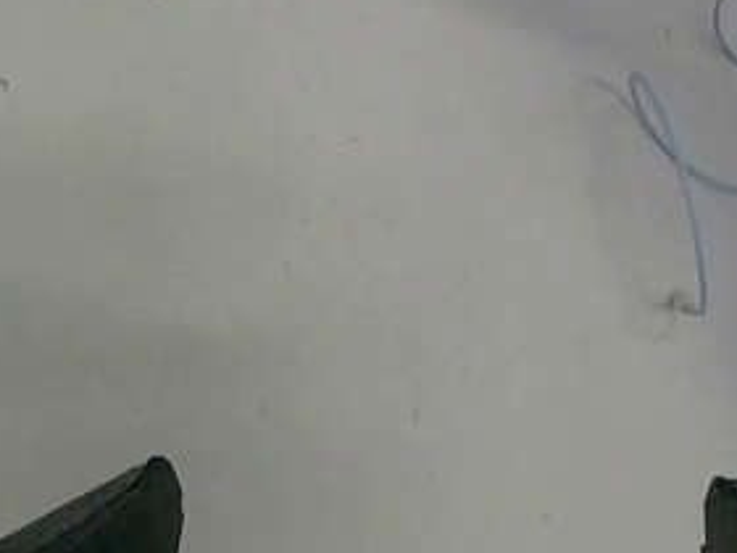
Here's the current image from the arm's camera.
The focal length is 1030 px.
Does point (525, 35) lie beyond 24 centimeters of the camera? Yes.
